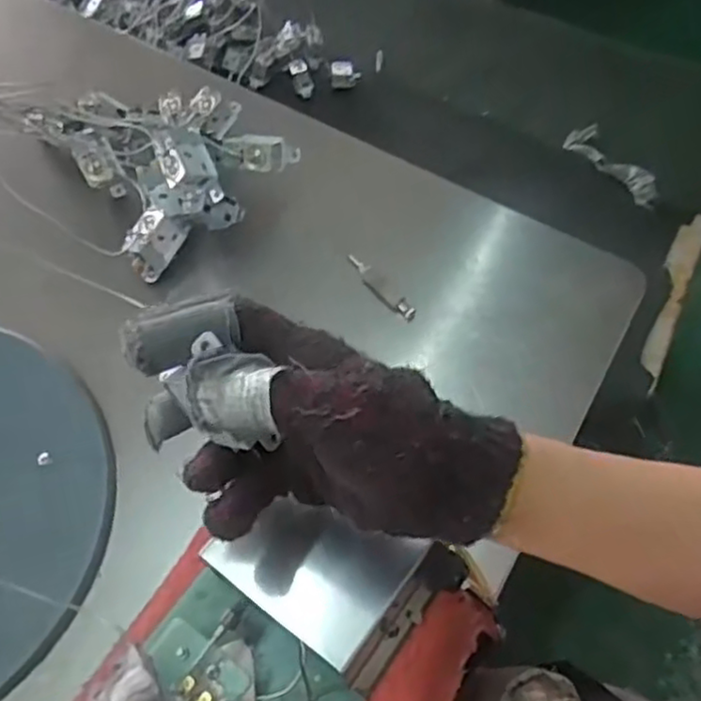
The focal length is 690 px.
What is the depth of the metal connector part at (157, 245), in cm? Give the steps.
Endpoints: (186, 221), (145, 282)
Actual size ≈ 6.4 cm
Size in pixels = sqrt((186 - 145)^2 + (282 - 221)^2) = 73 px
Distance from the camera = focal length * actual size / size in pixels = 690 * 6.4 / 73 = 60.5 cm
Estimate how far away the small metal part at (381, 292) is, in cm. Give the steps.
Endpoints: (348, 254), (413, 319)
Actual size ≈ 8.0 cm
Size in pixels = sqrt((413 - 348)^2 + (319 - 254)^2) = 92 px
Distance from the camera = focal length * actual size / size in pixels = 690 * 8.0 / 92 = 60.0 cm
